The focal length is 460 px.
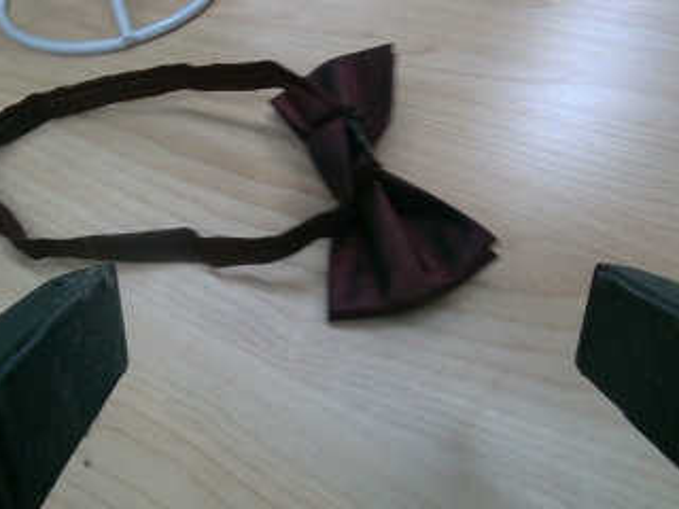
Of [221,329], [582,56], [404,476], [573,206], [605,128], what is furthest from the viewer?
[582,56]

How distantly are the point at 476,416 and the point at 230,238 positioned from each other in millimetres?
102

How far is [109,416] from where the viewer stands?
14.1cm

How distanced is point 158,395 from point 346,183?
95 millimetres

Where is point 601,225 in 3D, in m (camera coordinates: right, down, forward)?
(0.098, -0.011, 0.178)

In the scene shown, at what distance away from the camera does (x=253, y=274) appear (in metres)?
0.17

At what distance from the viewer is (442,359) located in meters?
0.15

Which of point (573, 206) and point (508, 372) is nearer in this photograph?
point (508, 372)

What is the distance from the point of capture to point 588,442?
139 mm

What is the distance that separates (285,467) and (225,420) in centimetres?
2.3

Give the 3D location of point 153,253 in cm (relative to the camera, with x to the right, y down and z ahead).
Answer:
(-7.0, 0.0, 17.0)

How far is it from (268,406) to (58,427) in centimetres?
8.3

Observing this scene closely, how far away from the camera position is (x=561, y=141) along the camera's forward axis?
0.20m

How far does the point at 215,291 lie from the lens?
16.4cm

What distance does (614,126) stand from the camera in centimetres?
20.5

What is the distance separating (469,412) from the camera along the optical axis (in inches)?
5.62

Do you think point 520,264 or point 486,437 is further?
point 520,264
